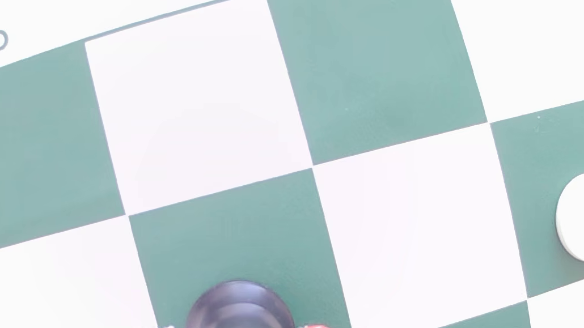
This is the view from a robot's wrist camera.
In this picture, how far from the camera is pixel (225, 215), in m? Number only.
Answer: 0.136
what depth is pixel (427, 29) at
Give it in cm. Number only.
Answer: 13.8
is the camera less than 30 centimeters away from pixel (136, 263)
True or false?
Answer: True.
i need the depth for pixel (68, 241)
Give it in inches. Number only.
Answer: 5.3
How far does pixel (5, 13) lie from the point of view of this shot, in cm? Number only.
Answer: 13.7
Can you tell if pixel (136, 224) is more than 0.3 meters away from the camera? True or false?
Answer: False.
